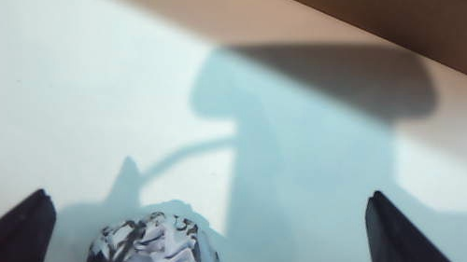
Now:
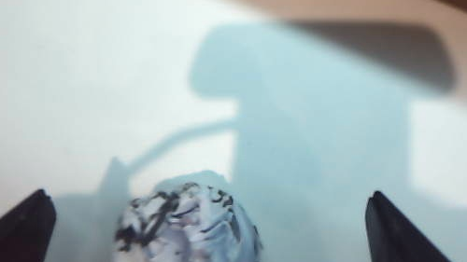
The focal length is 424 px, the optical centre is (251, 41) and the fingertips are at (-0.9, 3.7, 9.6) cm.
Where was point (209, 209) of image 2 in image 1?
[173, 237]
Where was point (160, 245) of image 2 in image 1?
out of view
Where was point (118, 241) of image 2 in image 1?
out of view
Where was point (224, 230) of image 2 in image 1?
[187, 257]
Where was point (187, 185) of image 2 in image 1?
[154, 214]
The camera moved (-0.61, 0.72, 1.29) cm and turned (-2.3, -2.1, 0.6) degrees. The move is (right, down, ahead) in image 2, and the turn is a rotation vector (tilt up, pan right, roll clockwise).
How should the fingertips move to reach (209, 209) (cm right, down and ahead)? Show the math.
Match in image 1: (173, 237)
Lens distortion: small
With the camera's turn undone = (173, 237) rotated by (2.3, 2.1, -0.6) degrees = (192, 216)
Disparity in x = 192 − 209 = -17 px
Pixels from centre = 192 − 251 = -59 px
Depth = (focal length × move right − pixels from centre × move ahead) ÷ disparity = (424 × (-0.61) − (-59) × 1.29) ÷ (-17) = (-258.64 − (-76.11)) ÷ (-17) = -182.53 ÷ (-17) = 10.7 cm
Right of the camera = (x − centre x) × depth ÷ focal length = (209 − 251) × 10.7 ÷ 424 = -1.1 cm
Down from the camera = (y − centre y) × depth ÷ focal length = (209 − 41) × 10.7 ÷ 424 = 4.2 cm
Offset = (right, down, depth) − fingertips = (-1.1, 4.2, 10.7) − (-0.9, 3.7, 9.6) = (-0.2, 0.5, 1.1) cm
Would closing now pinch that exact spot? maybe
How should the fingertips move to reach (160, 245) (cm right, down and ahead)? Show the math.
Match in image 1: out of view, so can't triangulate
Depth ≈ 10.8 cm
Right of the camera = (x − centre x) × depth ÷ focal length = (160 − 251) × 10.8 ÷ 424 = -2.3 cm
Down from the camera = (y − centre y) × depth ÷ focal length = (245 − 41) × 10.8 ÷ 424 = 5.2 cm
Offset = (right, down, depth) − fingertips = (-2.3, 5.2, 10.8) − (-0.9, 3.7, 9.6) = (-1.4, 1.5, 1.2) cm
Would closing now pinch that exact spot? no
